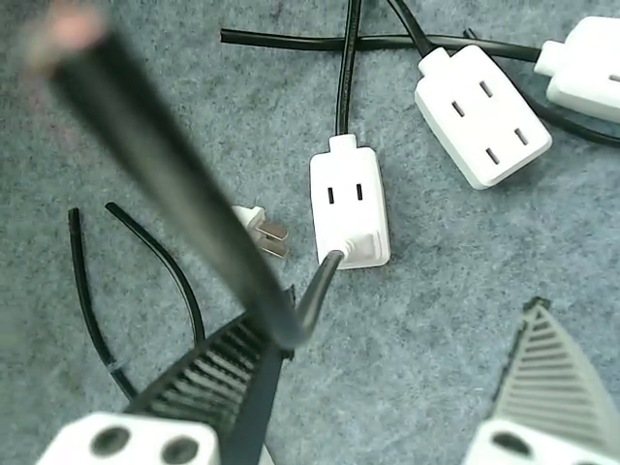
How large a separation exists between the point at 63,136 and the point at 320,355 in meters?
0.182

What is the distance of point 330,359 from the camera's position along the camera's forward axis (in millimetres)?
205

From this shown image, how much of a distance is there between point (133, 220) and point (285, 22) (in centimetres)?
12.4

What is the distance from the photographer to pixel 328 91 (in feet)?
0.645

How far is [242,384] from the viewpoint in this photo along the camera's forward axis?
3.61 inches

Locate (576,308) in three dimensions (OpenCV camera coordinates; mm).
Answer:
(107, 30, 175)

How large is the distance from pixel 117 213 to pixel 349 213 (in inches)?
5.02

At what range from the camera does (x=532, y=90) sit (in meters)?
0.173

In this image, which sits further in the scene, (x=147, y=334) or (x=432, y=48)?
(x=147, y=334)

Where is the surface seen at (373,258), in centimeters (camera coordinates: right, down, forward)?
(2.6, 1.0, 17.6)

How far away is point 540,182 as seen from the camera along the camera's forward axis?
0.175m

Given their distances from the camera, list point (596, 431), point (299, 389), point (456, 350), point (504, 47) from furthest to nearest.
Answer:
point (299, 389) > point (456, 350) > point (504, 47) > point (596, 431)

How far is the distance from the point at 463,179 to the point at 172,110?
0.144 m

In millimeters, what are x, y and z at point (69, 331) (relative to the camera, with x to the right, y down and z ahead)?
(-136, 57, 250)

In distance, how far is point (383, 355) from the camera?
0.650 ft

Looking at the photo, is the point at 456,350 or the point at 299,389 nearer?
the point at 456,350

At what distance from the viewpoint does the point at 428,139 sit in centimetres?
18.6

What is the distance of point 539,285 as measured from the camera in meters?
0.178

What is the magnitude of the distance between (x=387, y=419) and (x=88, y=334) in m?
0.168

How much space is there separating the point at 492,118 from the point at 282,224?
100 millimetres

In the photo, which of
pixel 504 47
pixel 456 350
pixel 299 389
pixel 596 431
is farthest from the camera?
pixel 299 389

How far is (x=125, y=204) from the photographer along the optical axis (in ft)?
0.763

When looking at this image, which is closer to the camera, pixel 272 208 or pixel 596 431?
pixel 596 431
